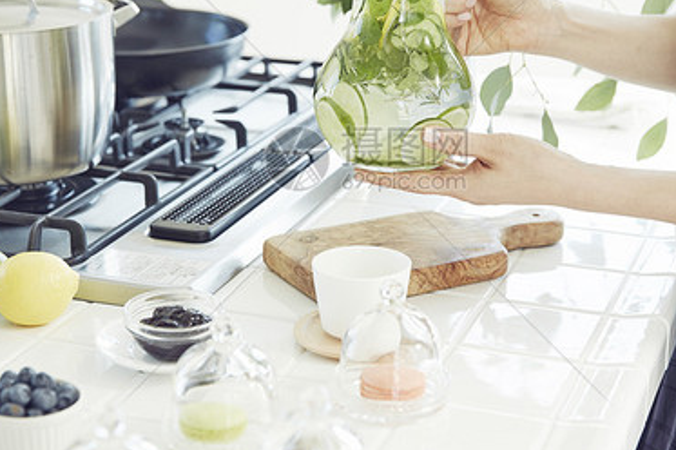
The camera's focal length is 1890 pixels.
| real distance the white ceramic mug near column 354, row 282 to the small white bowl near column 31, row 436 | 34 centimeters |
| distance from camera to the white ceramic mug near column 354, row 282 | 167 centimeters |
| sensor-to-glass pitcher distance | 169 centimeters |
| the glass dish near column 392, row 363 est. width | 9 centimeters |
